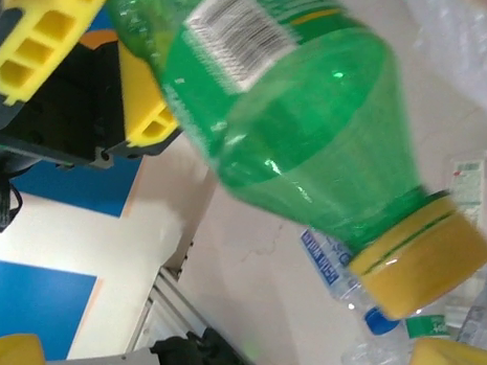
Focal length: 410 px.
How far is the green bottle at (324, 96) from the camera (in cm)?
10.6
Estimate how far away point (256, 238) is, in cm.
65.8
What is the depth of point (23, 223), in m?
0.686
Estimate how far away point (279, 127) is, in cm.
9.8
